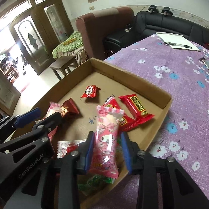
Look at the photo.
> Need the farther of the point at column 89, row 102 and the pen @ column 178, row 45 from the camera.
The pen @ column 178, row 45
> Guess how far the purple flowered tablecloth @ column 189, row 96 is from the lens.
15.5 centimeters
> How far from the camera would you say the point at column 58, row 51 is?
173.6 centimeters
